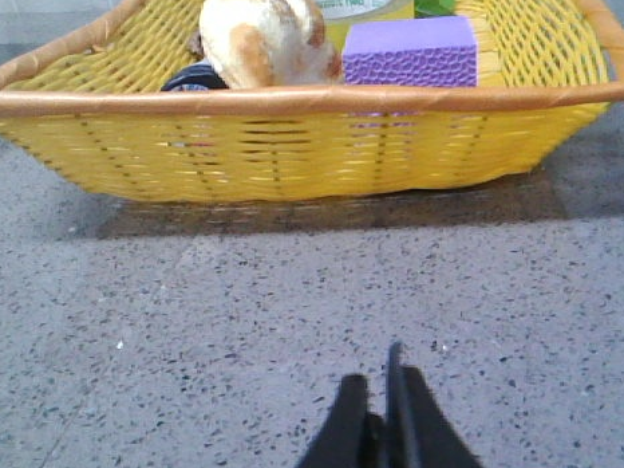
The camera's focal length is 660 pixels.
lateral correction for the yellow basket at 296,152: left
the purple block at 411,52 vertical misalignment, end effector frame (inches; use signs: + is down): -1.8
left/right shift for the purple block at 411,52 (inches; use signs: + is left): -0.5
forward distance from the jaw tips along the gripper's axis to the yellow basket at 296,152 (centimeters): 17.8
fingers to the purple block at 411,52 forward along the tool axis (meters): 0.203
